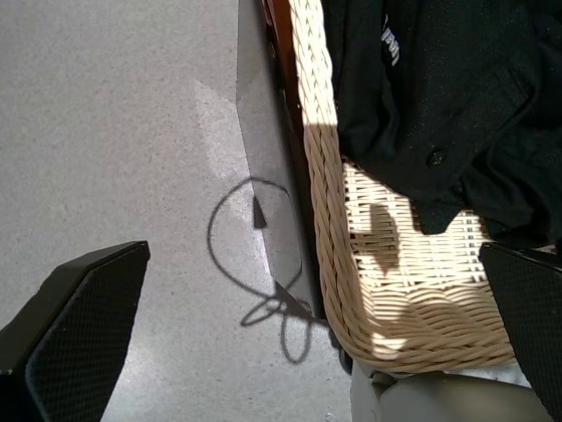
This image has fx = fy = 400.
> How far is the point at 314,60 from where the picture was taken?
About 21.0 cm.
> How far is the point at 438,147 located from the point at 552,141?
About 8.3 cm.
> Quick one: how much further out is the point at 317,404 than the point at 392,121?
About 38.0 cm.
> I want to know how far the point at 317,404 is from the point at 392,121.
About 51.7 cm.
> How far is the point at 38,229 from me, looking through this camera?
About 63.4 cm.
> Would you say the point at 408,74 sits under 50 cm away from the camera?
Yes.
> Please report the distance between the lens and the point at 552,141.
About 24.2 cm.
